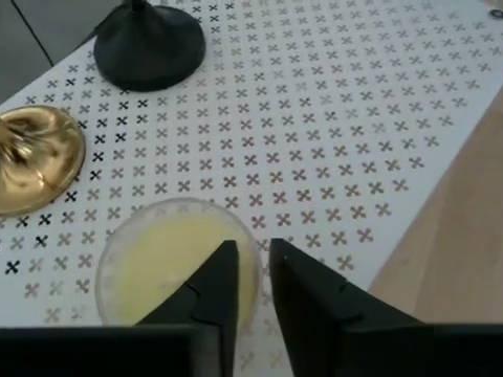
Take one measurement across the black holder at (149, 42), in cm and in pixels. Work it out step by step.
Actual size ≈ 6.3 cm
Opposite edges: (96, 35), (200, 61)
Size in pixels = √((200 - 96)² + (61 - 35)²) = 107 px
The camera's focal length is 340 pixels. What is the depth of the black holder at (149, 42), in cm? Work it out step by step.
Distance = focal length · actual size / size in pixels = 340 · 6.3 / 107 = 20.0 cm
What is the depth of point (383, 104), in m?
0.179
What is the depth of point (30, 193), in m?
0.160
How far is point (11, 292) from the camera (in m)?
0.143
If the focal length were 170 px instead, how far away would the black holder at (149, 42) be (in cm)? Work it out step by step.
Distance = focal length · actual size / size in pixels = 170 · 6.3 / 107 = 10.0 cm
